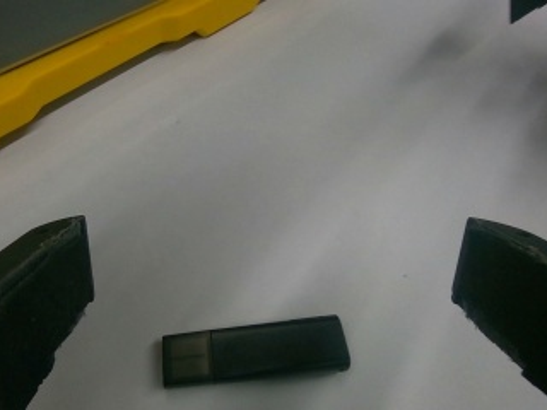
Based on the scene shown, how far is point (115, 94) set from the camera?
7.39 inches

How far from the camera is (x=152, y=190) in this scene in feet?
0.52

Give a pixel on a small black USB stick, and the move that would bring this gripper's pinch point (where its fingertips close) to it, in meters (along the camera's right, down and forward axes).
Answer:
[255,351], offset (-0.006, 0.041, 0.008)

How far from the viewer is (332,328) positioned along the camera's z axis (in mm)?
129

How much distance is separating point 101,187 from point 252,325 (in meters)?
0.09

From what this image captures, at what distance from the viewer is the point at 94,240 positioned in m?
0.14

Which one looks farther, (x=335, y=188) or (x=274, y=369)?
(x=335, y=188)

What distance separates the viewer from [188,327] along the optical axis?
0.13 meters

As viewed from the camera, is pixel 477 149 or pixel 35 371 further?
pixel 477 149

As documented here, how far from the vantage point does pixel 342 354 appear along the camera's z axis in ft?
0.41

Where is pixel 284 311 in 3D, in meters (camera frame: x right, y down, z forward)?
(0.004, 0.040, 0.139)

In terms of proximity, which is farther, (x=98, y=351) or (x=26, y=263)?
(x=98, y=351)

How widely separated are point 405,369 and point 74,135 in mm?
170

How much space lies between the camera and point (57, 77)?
0.16 metres

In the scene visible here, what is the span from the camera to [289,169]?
0.591ft

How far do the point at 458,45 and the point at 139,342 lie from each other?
28.6 cm

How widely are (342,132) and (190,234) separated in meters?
0.10

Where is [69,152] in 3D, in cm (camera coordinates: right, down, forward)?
(-9.3, -2.4, 16.0)
